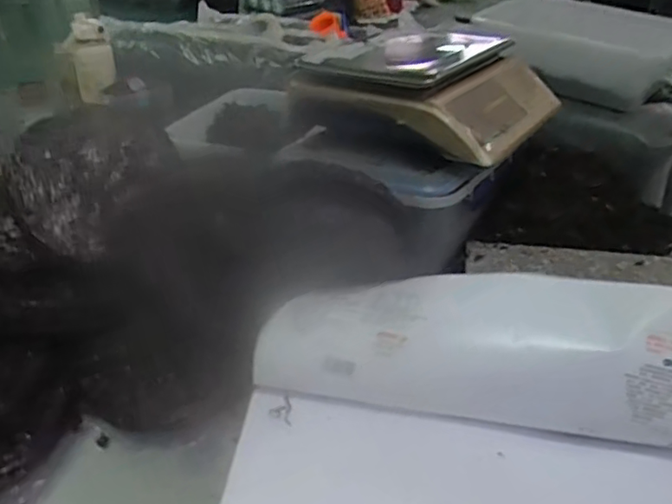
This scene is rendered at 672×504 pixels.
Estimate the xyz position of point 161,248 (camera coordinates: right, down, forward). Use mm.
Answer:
(-207, -5, 716)

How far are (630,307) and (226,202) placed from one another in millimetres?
460

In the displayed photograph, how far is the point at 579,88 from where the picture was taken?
1080 mm

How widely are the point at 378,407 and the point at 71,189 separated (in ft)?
1.451

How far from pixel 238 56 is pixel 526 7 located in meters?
0.677

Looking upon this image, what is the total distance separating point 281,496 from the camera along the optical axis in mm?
584

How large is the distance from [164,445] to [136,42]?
132.7 centimetres

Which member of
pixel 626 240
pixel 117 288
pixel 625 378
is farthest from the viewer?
pixel 626 240

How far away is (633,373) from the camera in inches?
22.11

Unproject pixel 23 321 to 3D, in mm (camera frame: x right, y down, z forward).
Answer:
(-336, 75, 649)

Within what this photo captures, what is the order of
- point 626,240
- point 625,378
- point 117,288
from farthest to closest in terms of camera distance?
1. point 626,240
2. point 117,288
3. point 625,378

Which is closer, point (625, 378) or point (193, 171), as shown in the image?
point (625, 378)

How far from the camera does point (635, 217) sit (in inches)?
38.25

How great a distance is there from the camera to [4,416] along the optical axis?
581mm

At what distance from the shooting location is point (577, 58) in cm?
112.7

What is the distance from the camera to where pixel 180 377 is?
671 mm

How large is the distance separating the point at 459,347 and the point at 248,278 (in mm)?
261

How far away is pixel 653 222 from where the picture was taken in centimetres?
97.2

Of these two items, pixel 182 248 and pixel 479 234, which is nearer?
pixel 182 248

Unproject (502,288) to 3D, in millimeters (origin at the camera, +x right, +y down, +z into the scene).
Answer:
(165, 36, 597)

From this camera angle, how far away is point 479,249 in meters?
0.910

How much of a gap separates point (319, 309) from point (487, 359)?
181 mm

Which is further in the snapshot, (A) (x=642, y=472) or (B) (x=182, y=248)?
(B) (x=182, y=248)
